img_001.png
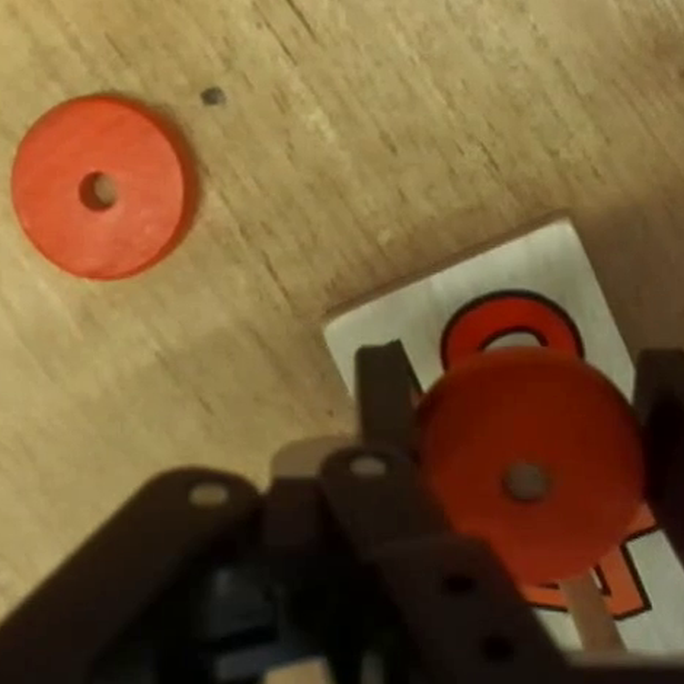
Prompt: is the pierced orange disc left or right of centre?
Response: left

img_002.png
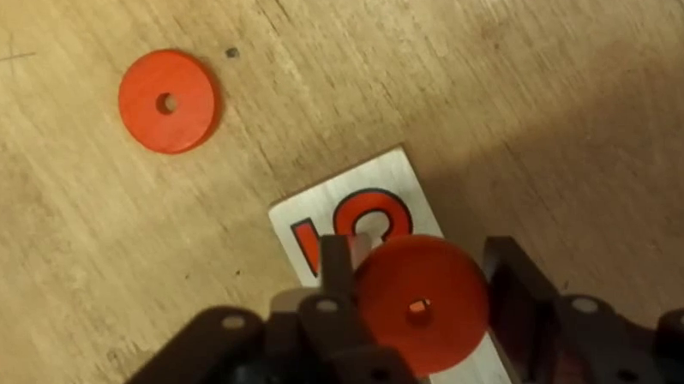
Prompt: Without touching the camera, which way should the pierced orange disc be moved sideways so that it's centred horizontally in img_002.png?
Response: right

